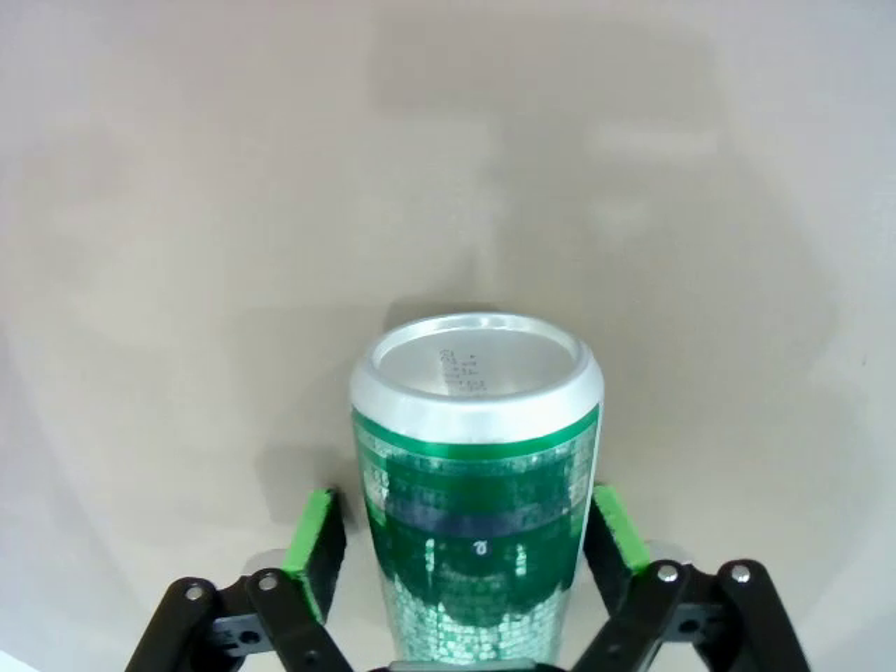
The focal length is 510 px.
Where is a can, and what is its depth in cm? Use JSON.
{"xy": [478, 416], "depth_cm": 8.8}
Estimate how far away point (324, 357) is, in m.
0.136
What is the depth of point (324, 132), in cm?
11.3
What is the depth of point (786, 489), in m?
0.148
